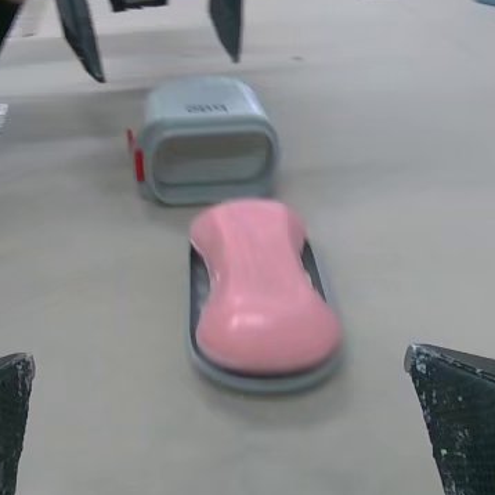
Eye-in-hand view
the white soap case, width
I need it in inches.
2.8 in.
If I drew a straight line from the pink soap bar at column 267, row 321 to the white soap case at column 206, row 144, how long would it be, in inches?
4.6 in.
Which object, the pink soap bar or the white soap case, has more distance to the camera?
The white soap case.
